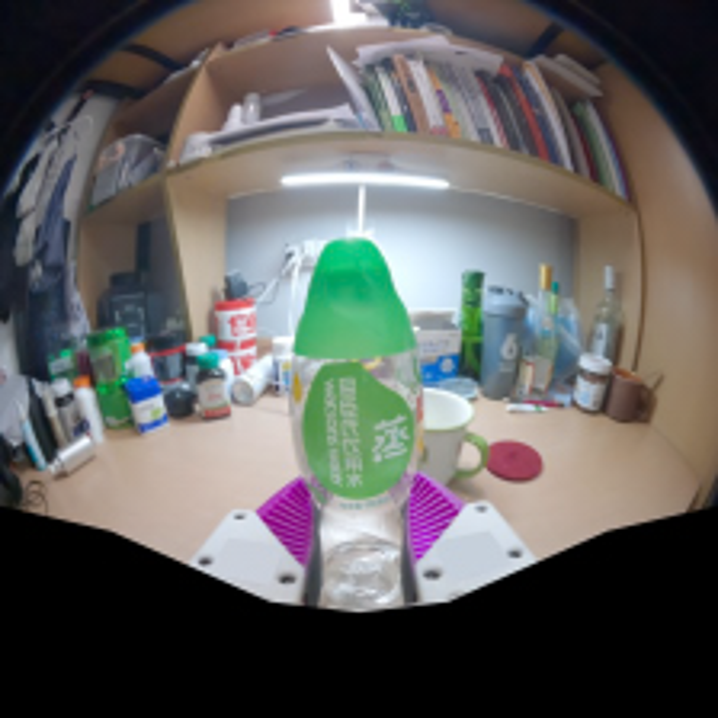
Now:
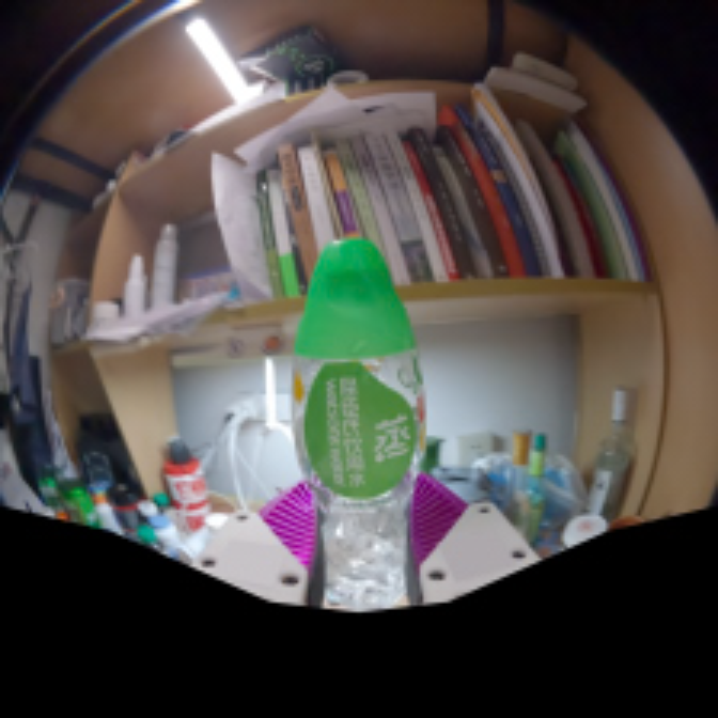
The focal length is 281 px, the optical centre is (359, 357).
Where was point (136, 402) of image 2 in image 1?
[196, 237]
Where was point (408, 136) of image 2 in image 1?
[479, 73]
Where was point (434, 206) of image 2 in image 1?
[496, 114]
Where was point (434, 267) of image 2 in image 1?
[497, 145]
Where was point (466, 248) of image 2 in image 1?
[515, 141]
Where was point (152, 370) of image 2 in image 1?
[212, 212]
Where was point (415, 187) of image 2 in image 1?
[484, 101]
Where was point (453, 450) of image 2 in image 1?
hidden
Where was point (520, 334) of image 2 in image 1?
[531, 225]
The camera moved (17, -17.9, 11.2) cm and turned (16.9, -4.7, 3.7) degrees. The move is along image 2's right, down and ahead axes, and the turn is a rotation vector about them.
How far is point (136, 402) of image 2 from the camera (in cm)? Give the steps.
In image 1: (196, 237)
Lens distortion: too large to triangulate
Estimated depth ≈ 46.3 cm
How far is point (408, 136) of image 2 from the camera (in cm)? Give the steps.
In image 1: (479, 73)
Lens distortion: too large to triangulate
Estimated depth ≈ 30.7 cm
